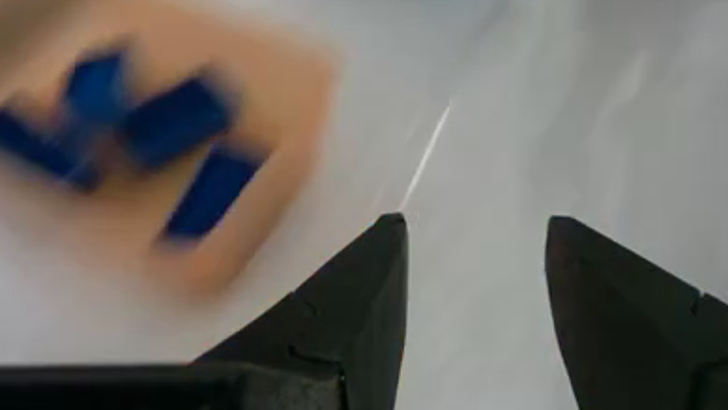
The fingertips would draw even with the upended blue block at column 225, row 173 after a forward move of 183 mm.
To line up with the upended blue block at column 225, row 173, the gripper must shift left.
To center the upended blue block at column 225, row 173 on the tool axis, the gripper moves 111 mm left and 67 mm down.
